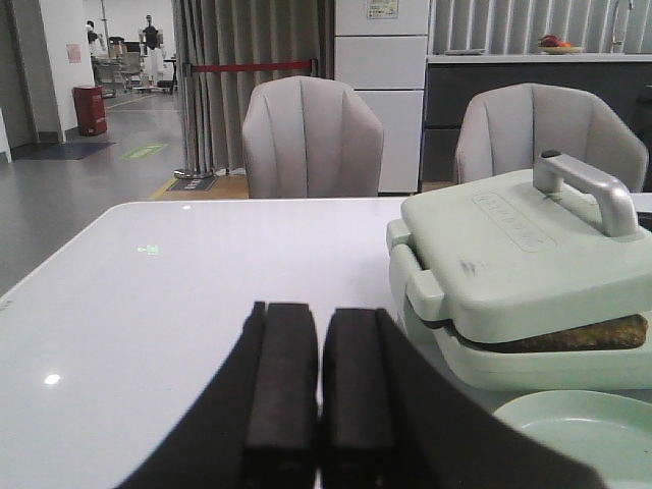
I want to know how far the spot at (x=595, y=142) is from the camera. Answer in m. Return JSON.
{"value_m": 1.313}
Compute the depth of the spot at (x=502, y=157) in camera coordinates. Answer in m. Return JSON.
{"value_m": 1.362}
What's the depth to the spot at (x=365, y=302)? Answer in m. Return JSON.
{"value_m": 0.551}
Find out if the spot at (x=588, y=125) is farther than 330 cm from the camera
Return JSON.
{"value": false}
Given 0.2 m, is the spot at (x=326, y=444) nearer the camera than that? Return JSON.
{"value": true}
